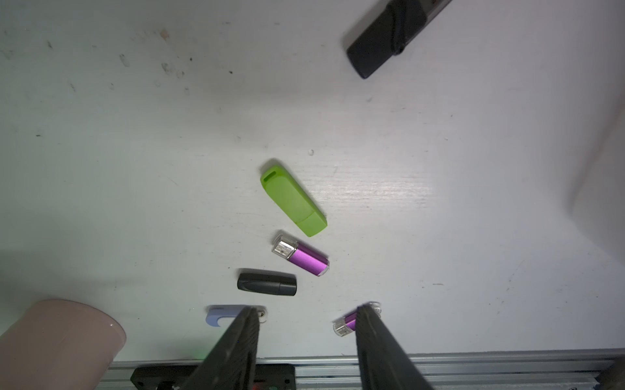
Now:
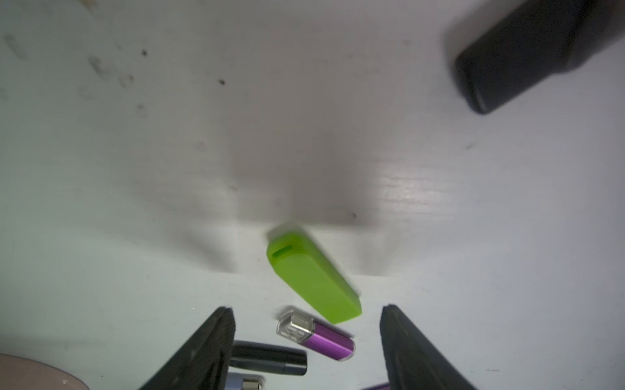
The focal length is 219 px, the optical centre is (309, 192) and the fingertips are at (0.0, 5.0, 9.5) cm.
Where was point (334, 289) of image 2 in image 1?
[307, 207]
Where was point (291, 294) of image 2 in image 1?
[279, 216]
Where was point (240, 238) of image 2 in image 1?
[243, 174]
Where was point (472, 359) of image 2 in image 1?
[419, 273]
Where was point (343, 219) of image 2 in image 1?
[305, 155]
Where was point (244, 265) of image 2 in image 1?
[246, 195]
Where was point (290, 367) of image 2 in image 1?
[283, 287]
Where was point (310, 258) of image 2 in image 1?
[288, 182]
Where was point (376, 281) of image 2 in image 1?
[335, 201]
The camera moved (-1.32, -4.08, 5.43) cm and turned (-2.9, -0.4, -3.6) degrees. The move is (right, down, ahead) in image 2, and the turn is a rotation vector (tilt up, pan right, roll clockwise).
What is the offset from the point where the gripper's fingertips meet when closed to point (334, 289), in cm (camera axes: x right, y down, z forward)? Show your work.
Match in image 1: (307, 207)
Lens distortion: small
Without the rotation = (307, 207) rotated by (2.9, 0.4, 3.6) degrees = (308, 196)
Shift in y = 196 - 289 = -93 px
Pixels from centre = 196 - 192 = 4 px
Depth = (focal length * move down - pixels from centre * move ahead) / shift = (219 * (-4.08) - 4 * 5.43) / (-93) = (-893.52 - 21.72) / (-93) = -915.24 / (-93) = 9.8 cm
Right of the camera: about 1.1 cm
Down from the camera: about 4.1 cm
From the fingertips = (right, down, depth) - fingertips = (1.1, 4.1, 9.8) - (0.0, 5.0, 9.5) = (1.1, -0.9, 0.3) cm
Between the fingers? maybe
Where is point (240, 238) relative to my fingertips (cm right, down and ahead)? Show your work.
Match in image 1: (243, 174)
Lens distortion: small
Without the rotation = (243, 174) rotated by (2.9, 0.4, 3.6) degrees = (246, 159)
Shift in y = 159 - 238 = -79 px
Pixels from centre = 159 - 192 = -33 px
Depth = (focal length * move down - pixels from centre * move ahead) / shift = (219 * (-4.08) - (-33) * 5.43) / (-79) = (-893.52 - (-179.19)) / (-79) = -714.33 / (-79) = 9.0 cm
Right of the camera = (x - centre x) * depth / focal length = (240 - 309) * 9.0 / 219 = -2.8 cm
Down from the camera = (y - centre y) * depth / focal length = (238 - 192) * 9.0 / 219 = 1.9 cm
From the fingertips = (right, down, depth) - fingertips = (-2.8, 1.9, 9.0) - (0.0, 5.0, 9.5) = (-2.8, -3.1, -0.5) cm
Between the fingers? no
